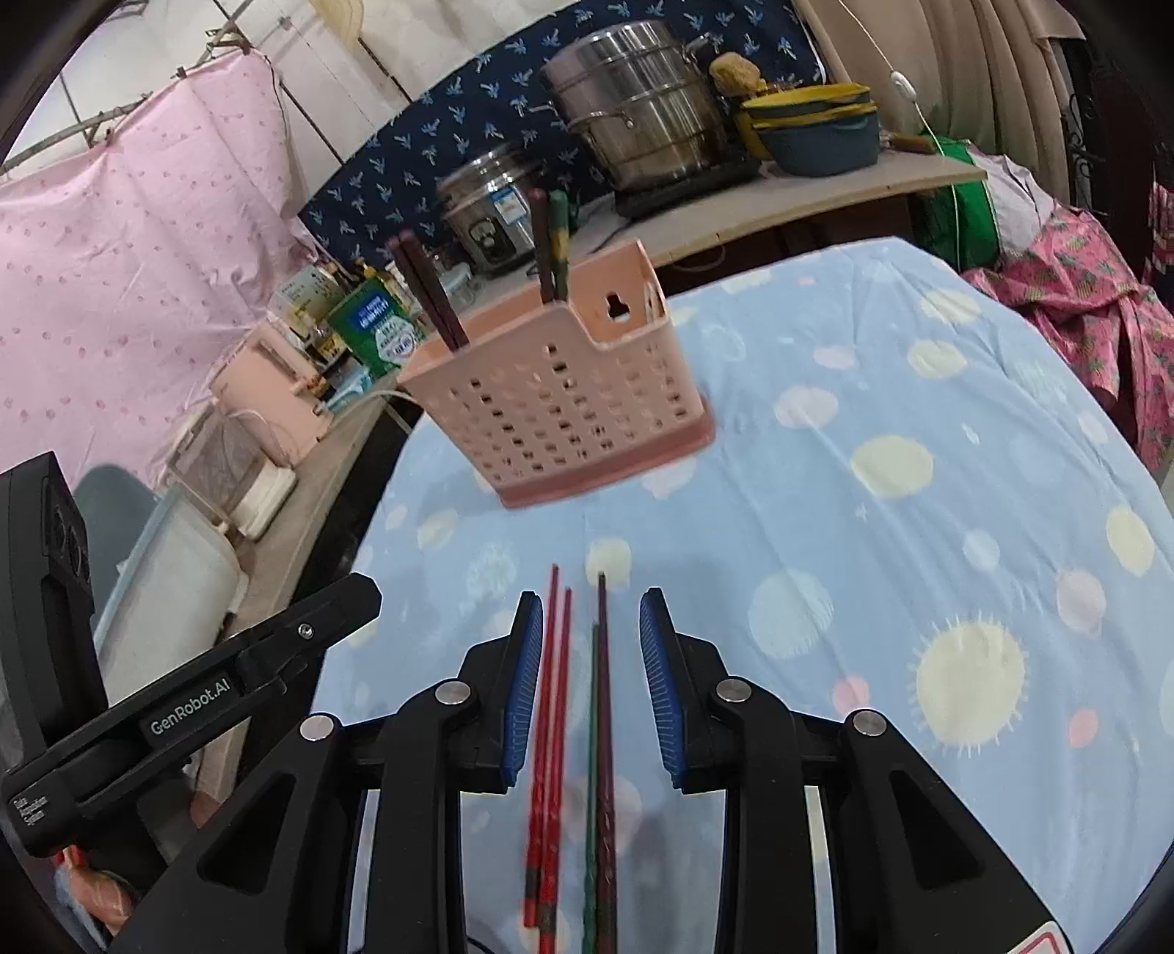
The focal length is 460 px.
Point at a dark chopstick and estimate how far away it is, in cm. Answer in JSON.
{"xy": [540, 203], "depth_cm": 18.6}
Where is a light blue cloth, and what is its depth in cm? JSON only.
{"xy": [915, 525], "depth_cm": 20.0}
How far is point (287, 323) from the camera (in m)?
0.957
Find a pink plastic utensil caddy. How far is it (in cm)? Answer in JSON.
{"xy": [560, 398], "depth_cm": 29.1}
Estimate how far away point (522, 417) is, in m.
0.304
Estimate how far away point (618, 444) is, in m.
0.320
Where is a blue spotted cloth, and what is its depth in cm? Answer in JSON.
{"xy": [385, 190], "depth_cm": 93.8}
